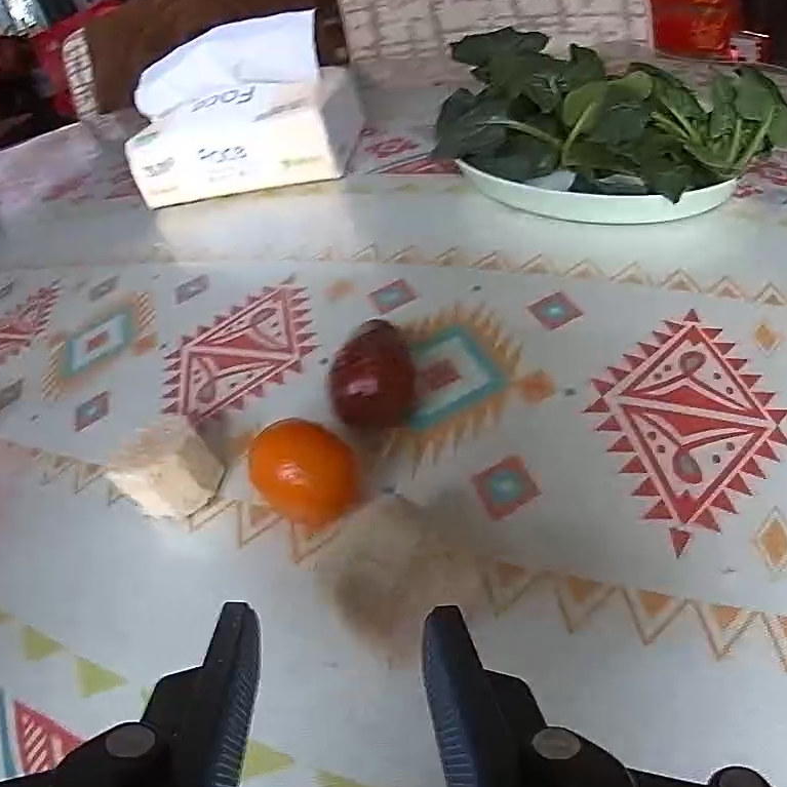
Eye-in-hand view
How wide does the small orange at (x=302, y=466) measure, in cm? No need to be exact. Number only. 3
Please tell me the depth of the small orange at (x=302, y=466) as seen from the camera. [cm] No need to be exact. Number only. 18
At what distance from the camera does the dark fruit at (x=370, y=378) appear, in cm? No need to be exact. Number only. 20
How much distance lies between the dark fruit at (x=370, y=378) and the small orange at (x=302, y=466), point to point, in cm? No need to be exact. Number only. 4
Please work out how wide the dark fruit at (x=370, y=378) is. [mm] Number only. 28
